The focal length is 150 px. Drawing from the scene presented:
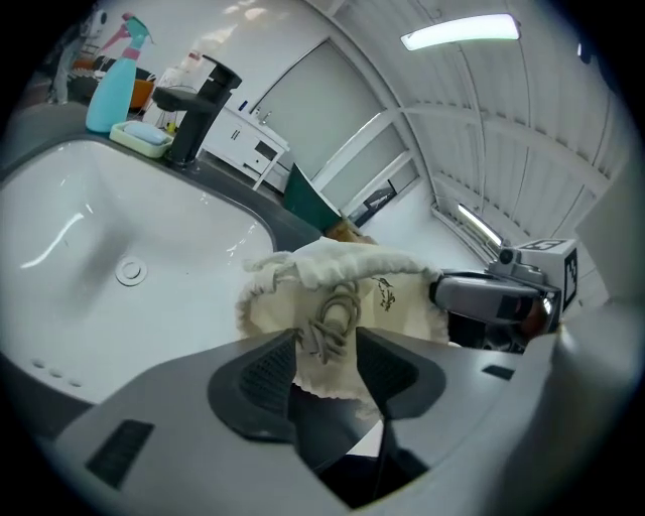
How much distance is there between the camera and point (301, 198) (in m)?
2.138

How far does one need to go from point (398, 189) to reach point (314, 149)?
2260mm

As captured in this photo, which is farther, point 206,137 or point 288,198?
point 288,198

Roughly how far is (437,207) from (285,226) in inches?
193.08

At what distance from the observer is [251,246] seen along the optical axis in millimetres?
249

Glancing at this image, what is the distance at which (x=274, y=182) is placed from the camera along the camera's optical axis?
7.855 ft

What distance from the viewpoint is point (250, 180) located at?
206.2 cm

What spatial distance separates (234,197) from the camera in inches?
10.05

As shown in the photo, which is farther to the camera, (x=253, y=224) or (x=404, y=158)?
(x=404, y=158)

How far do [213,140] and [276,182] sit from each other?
47.48 inches

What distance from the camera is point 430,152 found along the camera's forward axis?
2375 millimetres

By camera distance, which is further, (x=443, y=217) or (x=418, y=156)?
(x=443, y=217)

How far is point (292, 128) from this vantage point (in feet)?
6.452

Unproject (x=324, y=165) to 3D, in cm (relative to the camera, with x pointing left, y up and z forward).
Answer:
(-2.3, 169.4, 256.3)

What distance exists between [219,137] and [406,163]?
356.8 cm

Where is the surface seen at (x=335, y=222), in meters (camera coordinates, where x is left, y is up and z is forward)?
(-0.227, 0.641, 2.740)

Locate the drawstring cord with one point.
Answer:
[334, 318]

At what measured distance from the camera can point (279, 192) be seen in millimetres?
2543
